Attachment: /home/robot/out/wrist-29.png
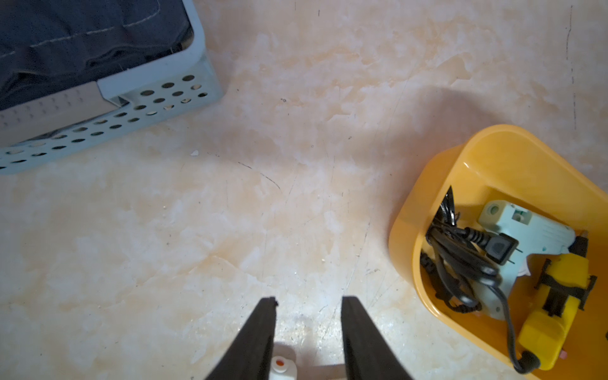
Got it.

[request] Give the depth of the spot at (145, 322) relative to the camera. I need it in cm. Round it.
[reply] The depth is 20 cm.
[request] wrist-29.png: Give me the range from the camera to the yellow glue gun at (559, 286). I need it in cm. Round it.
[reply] The depth is 20 cm.
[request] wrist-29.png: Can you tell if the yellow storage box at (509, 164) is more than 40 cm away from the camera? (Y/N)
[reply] N
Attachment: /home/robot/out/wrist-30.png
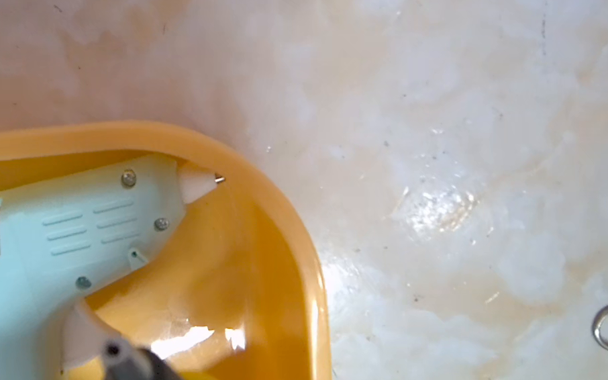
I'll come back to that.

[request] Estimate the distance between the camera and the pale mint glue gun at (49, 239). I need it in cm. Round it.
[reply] I'd say 14 cm.
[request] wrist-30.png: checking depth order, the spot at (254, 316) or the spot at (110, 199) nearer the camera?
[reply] The spot at (110, 199) is in front.
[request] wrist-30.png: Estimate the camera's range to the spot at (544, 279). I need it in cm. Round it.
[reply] Somewhere near 22 cm.
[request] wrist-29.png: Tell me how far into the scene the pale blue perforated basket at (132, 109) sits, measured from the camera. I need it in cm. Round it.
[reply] Around 16 cm.
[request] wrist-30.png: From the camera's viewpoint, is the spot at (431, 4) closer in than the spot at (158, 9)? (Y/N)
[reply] N
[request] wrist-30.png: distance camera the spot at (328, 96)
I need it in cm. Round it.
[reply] Estimated at 18 cm.
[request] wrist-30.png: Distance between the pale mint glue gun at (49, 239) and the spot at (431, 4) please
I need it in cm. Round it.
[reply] Best guess: 15 cm.
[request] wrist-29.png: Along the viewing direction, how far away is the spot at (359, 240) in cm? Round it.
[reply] The spot at (359, 240) sits about 22 cm away.
